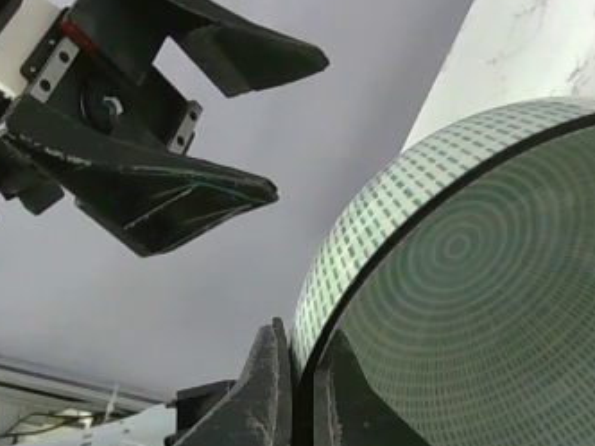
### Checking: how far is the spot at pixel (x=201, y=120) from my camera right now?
73.4 cm

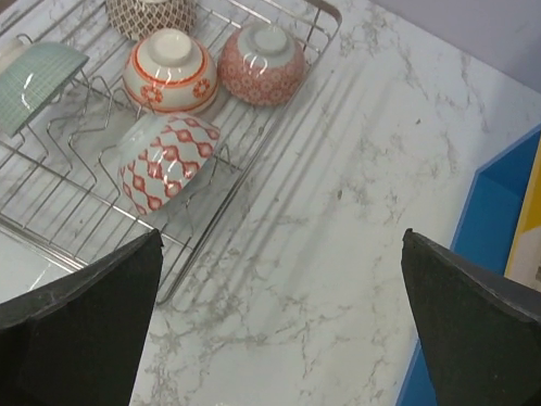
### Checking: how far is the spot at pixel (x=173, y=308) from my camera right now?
45.0 cm

